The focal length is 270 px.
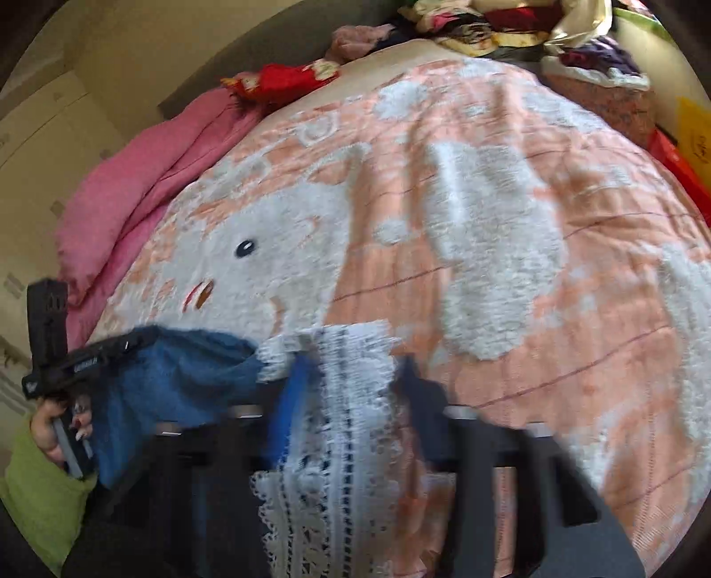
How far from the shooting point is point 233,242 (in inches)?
11.22

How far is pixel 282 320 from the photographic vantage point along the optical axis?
17.2 cm

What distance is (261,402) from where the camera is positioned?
0.079 meters

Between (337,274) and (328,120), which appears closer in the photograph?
(337,274)

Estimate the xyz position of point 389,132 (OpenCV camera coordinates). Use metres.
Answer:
(0.042, -0.183, 0.274)

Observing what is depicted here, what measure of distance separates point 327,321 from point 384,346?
54mm

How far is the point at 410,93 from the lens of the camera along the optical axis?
1.136 ft

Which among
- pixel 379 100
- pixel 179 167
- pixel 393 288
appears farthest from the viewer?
pixel 179 167

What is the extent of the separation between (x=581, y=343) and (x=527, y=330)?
0.097 feet

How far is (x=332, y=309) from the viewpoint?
0.160 m

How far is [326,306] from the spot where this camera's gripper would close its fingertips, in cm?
4.7

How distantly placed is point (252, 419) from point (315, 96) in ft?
2.973

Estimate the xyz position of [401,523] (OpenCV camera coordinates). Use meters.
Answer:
(0.021, 0.098, 0.084)

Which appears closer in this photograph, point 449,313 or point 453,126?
point 449,313

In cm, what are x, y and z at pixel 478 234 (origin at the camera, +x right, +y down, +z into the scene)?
(7.1, -3.3, 14.1)

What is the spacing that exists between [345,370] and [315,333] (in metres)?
0.023

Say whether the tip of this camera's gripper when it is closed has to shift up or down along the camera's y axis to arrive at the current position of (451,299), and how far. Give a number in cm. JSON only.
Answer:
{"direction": "up", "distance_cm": 3.3}

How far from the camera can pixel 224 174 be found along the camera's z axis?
50.4 cm

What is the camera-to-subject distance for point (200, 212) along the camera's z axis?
1.313 feet

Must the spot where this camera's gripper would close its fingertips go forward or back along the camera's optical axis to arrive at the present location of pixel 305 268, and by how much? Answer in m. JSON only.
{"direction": "forward", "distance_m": 0.060}

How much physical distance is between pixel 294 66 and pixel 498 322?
6.543 ft

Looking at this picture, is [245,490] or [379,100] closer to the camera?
[245,490]

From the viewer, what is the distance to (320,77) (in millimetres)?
768

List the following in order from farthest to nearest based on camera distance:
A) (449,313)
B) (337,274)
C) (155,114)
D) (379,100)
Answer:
(155,114) > (379,100) > (337,274) > (449,313)

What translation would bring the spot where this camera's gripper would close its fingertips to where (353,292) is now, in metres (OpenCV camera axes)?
(-0.001, -0.036, 0.030)

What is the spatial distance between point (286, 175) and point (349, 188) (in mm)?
134

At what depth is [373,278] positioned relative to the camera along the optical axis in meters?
0.158
